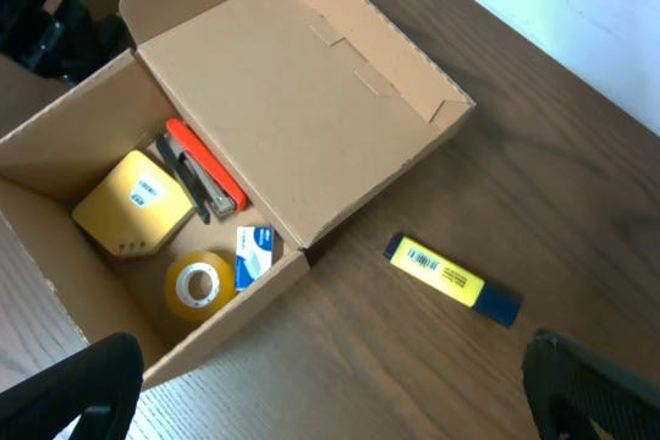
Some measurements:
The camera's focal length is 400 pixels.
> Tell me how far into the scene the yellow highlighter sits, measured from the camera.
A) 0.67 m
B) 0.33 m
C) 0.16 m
B)
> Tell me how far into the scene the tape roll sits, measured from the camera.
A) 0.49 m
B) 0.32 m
B)
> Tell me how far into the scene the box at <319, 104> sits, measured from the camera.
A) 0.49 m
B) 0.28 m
B)
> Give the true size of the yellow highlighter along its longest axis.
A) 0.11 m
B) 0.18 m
A)
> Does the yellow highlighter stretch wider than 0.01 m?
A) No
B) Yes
B)
